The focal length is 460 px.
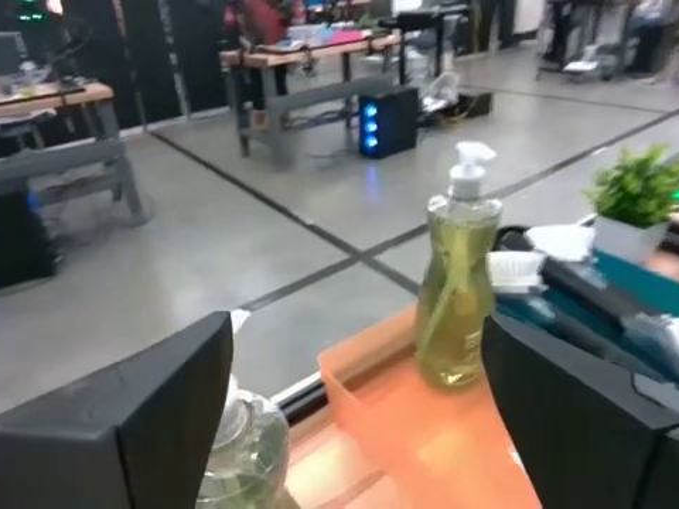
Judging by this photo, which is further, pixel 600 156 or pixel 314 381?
pixel 600 156

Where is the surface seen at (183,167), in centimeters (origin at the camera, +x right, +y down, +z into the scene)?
(-138.2, -76.9, 400.6)

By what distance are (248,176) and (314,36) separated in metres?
1.215

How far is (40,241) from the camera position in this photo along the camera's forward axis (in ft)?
8.049

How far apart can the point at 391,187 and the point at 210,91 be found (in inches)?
115.86

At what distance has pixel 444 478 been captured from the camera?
39.8 cm

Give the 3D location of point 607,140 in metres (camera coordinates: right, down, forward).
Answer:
(2.214, -0.941, 3.839)

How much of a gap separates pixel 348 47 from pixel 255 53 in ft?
2.402

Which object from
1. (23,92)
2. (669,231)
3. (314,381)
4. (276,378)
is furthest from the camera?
(23,92)

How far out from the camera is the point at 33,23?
111.51 inches

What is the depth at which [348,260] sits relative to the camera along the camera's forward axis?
2470mm

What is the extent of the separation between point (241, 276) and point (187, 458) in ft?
7.778

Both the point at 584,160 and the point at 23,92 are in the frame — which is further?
the point at 584,160

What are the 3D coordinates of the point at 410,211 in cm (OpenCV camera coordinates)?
(45.4, -27.5, 294.7)

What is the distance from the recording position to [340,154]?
3979 mm

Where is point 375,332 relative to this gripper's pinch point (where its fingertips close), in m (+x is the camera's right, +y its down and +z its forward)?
(0.031, 0.063, 0.377)

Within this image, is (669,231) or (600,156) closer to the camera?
(669,231)

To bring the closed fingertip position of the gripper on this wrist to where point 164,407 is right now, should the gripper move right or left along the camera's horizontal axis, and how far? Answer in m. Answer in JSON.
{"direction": "left", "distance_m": 0.033}

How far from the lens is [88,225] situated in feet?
10.061

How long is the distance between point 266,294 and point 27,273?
1.423 metres

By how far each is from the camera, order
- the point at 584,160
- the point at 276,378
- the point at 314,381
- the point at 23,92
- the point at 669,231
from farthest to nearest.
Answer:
the point at 584,160 → the point at 23,92 → the point at 276,378 → the point at 669,231 → the point at 314,381

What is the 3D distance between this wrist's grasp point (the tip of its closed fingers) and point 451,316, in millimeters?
343

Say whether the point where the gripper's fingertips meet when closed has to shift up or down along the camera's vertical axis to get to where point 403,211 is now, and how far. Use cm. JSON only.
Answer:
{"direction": "up", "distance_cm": 29.6}

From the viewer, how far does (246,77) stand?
3.849 m

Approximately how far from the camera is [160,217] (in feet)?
10.207

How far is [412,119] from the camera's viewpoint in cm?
380.1

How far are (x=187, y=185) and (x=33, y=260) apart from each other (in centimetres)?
135.4
